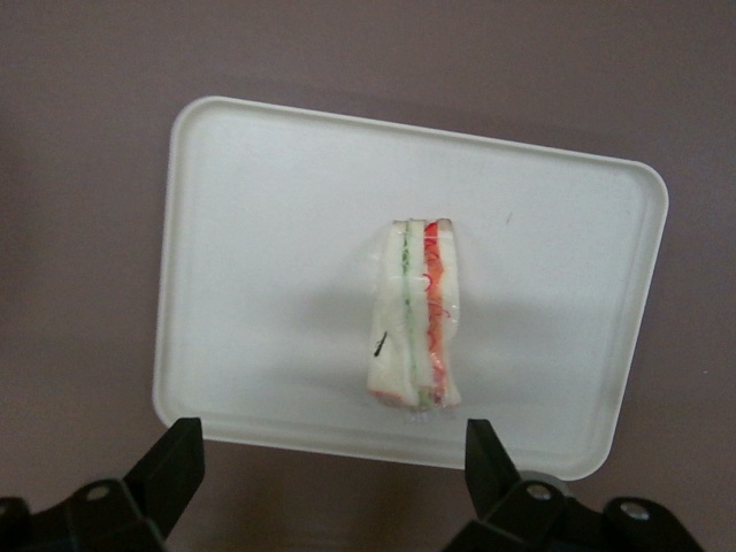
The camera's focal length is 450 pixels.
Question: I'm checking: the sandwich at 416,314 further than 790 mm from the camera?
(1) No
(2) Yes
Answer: 1

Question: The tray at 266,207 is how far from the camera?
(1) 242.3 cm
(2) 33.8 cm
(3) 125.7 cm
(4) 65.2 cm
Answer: 2

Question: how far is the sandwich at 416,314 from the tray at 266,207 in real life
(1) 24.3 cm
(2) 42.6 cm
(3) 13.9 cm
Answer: 3

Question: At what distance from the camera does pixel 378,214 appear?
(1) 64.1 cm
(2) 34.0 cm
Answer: 2

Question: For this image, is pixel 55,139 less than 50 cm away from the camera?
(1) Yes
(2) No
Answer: 1

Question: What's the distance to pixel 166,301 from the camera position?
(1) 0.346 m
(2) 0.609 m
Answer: 1

